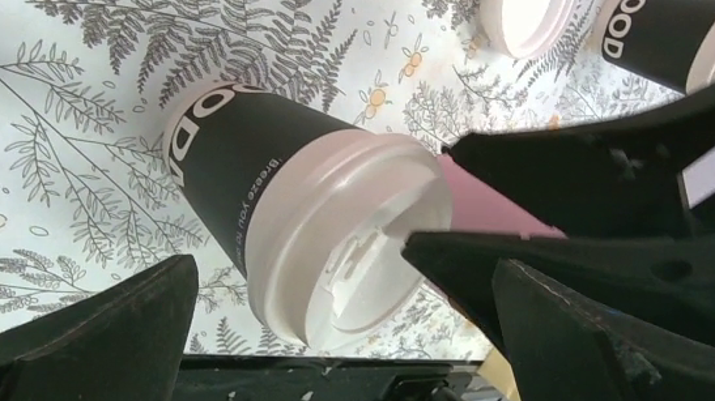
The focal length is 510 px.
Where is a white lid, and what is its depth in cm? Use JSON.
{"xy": [330, 274], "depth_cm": 16.6}
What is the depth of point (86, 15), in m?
0.195
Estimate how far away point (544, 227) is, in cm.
22.9
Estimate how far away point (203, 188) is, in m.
0.204
